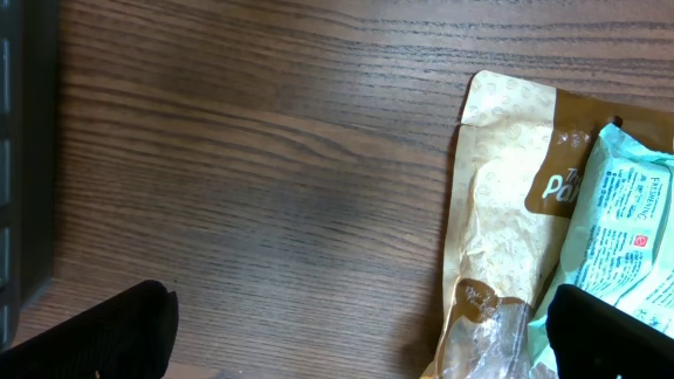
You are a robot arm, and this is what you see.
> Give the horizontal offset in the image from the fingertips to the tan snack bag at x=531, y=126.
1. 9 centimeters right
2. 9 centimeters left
1. 9 centimeters right
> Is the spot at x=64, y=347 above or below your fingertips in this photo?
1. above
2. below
2. below
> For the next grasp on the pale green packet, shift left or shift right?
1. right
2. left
1. right
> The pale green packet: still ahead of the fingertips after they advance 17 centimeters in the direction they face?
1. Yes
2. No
2. No
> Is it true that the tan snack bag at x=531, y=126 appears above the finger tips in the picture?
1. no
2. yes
2. yes
